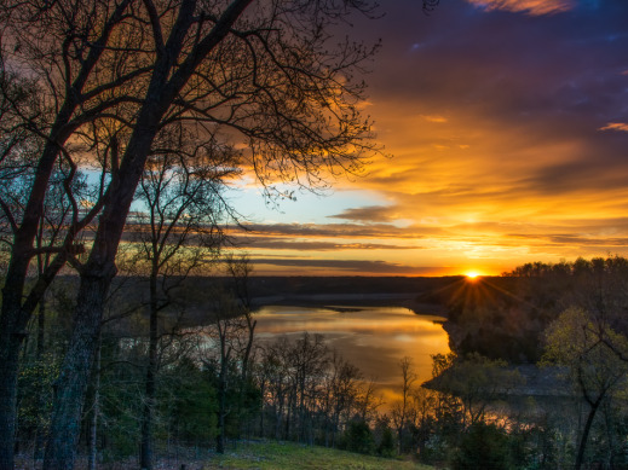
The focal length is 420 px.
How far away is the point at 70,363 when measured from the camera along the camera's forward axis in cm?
391

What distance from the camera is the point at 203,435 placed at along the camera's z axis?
21.7 metres

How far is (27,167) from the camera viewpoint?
20.8 ft

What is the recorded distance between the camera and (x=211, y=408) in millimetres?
21068

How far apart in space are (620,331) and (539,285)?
55.0 metres

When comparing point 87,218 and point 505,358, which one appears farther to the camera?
point 505,358

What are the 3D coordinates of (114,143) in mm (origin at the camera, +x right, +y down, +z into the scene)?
(-2090, -963, 4454)

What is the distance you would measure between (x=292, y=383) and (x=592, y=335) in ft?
78.8

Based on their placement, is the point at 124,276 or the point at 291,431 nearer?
the point at 124,276

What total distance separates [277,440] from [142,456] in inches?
791

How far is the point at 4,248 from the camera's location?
30.2ft

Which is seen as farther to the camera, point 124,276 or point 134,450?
point 134,450

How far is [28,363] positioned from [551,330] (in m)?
24.7

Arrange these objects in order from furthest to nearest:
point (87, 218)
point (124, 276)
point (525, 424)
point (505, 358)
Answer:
point (505, 358)
point (525, 424)
point (124, 276)
point (87, 218)

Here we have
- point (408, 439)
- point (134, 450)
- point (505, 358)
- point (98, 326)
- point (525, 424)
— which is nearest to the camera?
point (98, 326)

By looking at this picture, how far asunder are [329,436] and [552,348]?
20475mm

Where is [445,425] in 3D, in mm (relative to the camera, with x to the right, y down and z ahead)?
(9278, 13437, 29548)

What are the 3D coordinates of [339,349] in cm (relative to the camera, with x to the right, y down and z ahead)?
(362, 1627, 5970)

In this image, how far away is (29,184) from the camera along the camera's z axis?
7.00 m

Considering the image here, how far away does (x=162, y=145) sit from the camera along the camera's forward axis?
593 centimetres

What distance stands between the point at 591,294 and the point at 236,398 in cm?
1970

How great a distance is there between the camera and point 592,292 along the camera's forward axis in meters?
19.8

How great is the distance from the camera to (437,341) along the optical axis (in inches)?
2900
